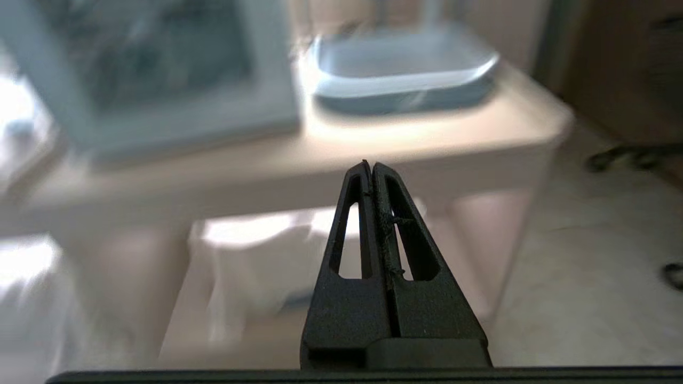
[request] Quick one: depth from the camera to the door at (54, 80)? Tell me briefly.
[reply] Close to 18.8 in.
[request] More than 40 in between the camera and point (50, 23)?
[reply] no
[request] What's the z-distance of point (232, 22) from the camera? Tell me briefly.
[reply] Roughly 19.4 in.
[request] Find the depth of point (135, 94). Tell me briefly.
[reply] 20.3 in or so.
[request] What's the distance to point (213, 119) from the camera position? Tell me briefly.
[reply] Approximately 22.2 in.
